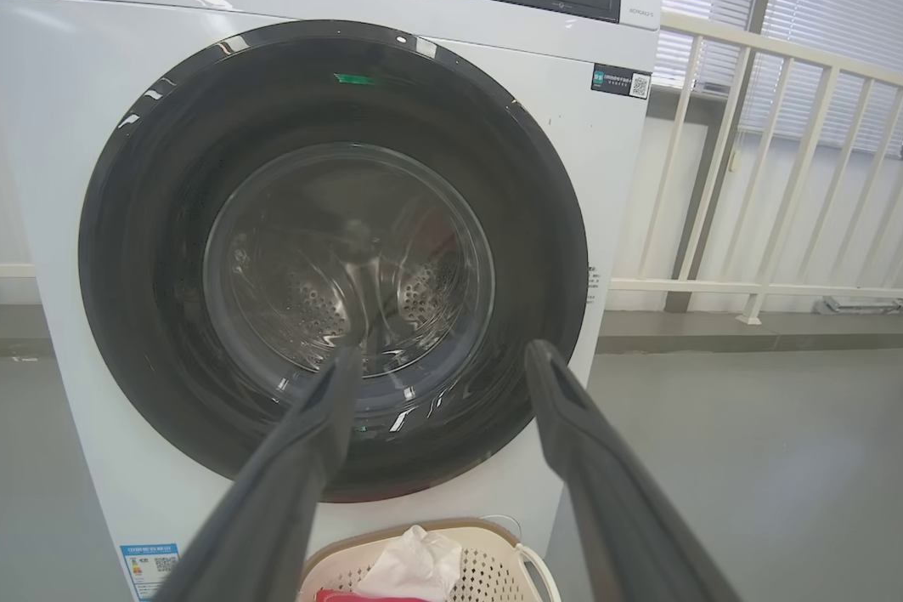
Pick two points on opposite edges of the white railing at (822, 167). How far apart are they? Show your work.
Real size ≈ 86.0 cm
Opposite edges: (797, 295), (844, 58)
Size in pixels = √((844 − 797)² + (295 − 58)²) = 242 px
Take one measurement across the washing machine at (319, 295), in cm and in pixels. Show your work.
Real size ≈ 58.2 cm
Opposite edges: (41, 295), (605, 295)
Size in pixels = 605 − 41 = 564 px
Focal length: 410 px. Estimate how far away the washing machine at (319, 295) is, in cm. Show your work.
Distance from the camera = focal length × real size / size in pixels = 410 × 58.2 / 564 = 42.3 cm
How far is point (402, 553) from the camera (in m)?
0.555
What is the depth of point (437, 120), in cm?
38.4
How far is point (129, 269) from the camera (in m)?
0.374
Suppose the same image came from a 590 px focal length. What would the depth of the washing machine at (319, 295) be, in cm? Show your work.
Distance from the camera = focal length × real size / size in pixels = 590 × 58.2 / 564 = 60.9 cm
